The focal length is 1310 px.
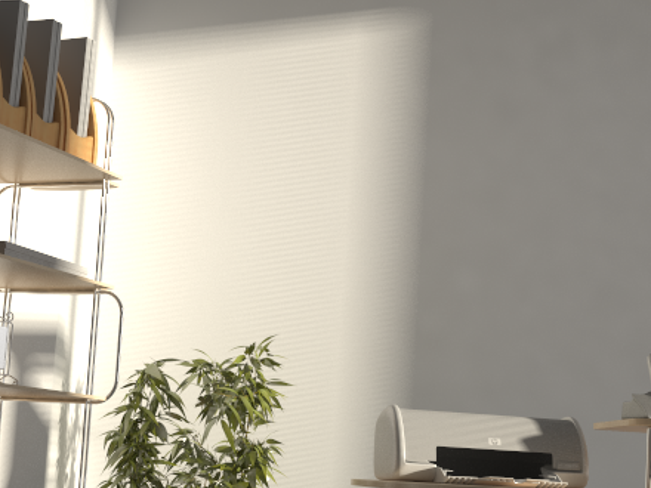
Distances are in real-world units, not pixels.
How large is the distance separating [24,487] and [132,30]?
1742 mm

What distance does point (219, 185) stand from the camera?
4.39 metres

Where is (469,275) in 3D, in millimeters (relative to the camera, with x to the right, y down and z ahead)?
(486, 107, 4398)

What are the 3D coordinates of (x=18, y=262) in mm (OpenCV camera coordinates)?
(-606, 38, 2638)

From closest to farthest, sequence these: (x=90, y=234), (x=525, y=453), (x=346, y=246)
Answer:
(x=525, y=453) → (x=90, y=234) → (x=346, y=246)

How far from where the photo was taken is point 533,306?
4396mm

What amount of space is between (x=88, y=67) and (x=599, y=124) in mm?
2123

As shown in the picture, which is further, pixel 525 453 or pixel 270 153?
pixel 270 153

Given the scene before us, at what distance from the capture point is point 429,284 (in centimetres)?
439

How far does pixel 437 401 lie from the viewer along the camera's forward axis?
4.32 metres

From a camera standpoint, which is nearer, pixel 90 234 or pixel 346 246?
pixel 90 234

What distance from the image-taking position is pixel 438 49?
4.53 m

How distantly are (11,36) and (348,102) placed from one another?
72.9 inches

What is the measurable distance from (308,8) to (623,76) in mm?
1112

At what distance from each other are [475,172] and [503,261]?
317 millimetres

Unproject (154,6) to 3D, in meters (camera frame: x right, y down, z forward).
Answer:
(-0.57, -0.79, 4.47)

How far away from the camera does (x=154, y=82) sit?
175 inches

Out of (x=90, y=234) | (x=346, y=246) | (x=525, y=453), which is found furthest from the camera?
(x=346, y=246)

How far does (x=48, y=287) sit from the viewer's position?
9.83 feet

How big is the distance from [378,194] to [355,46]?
513 mm

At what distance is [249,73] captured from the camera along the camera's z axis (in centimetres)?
446

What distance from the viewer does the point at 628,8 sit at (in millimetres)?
4602

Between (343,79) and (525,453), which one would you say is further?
(343,79)
